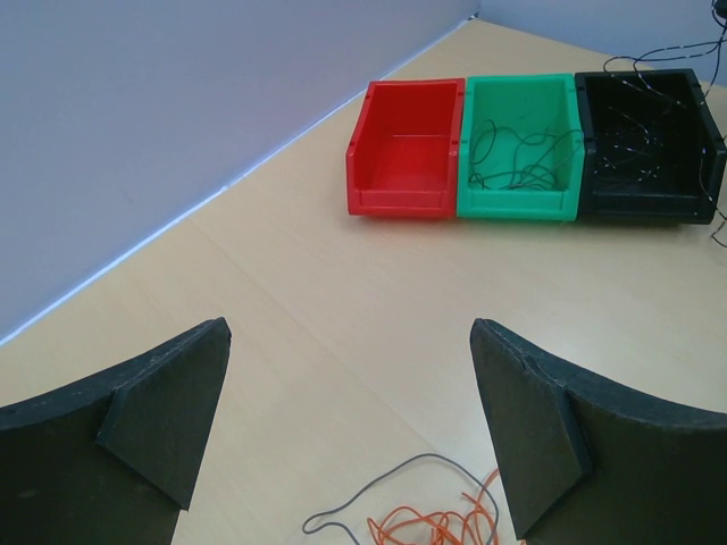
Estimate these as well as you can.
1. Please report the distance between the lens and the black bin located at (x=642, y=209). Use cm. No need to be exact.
Around 43 cm
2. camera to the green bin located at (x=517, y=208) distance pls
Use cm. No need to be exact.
Around 46 cm
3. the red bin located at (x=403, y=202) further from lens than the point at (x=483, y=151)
No
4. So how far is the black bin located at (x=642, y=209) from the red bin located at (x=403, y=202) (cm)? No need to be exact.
Around 24 cm
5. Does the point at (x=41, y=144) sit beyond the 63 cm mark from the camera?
No
